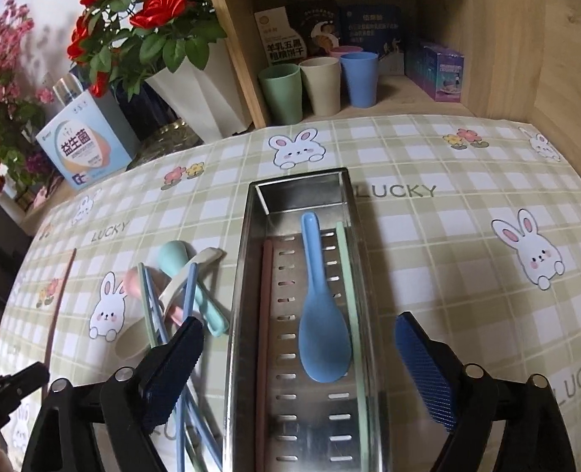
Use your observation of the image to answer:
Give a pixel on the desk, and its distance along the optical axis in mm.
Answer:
[448, 233], 217 mm

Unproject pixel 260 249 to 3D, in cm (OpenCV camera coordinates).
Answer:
(-2.7, 1.2, 23.6)

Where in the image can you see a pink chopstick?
(265, 330)

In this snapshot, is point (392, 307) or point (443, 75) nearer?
point (392, 307)

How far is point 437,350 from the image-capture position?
3.05 inches

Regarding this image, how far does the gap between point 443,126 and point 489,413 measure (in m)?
0.407

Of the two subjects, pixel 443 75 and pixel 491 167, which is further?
pixel 443 75

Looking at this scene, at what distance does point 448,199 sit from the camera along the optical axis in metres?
0.242

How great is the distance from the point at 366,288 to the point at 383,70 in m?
0.629

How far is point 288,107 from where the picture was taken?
16.39 inches

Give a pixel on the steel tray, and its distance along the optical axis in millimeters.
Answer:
(250, 291), 197 millimeters

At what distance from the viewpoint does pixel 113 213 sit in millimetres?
375

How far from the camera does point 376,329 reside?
143mm

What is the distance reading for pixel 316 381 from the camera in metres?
0.166

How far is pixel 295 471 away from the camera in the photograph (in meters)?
0.124

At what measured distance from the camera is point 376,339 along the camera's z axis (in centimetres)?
13.9

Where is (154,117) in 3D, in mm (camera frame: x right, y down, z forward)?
(-375, -332, 597)

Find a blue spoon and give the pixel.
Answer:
[322, 330]

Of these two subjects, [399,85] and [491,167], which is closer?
[491,167]

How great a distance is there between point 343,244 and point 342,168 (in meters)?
0.073

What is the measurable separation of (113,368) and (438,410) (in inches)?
11.06
